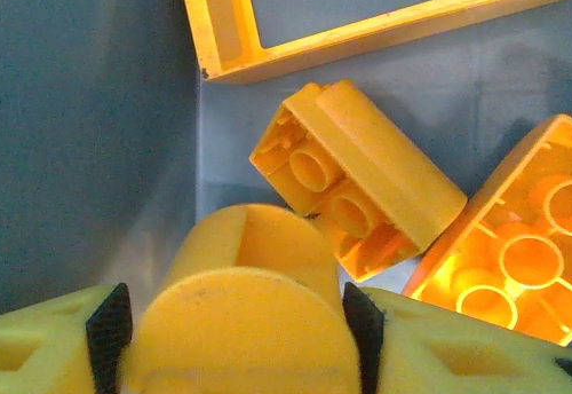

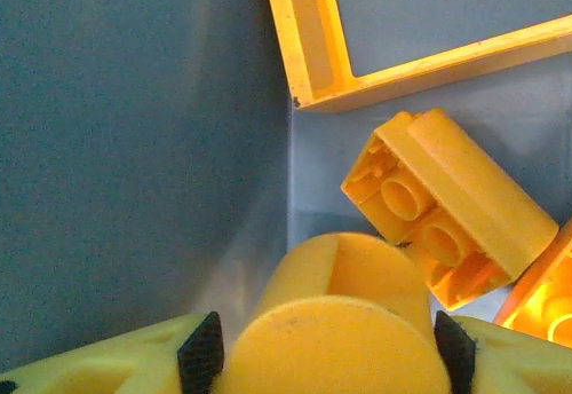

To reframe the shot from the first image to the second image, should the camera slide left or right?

left

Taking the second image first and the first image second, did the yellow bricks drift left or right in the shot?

left

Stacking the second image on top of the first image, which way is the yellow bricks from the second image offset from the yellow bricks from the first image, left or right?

right

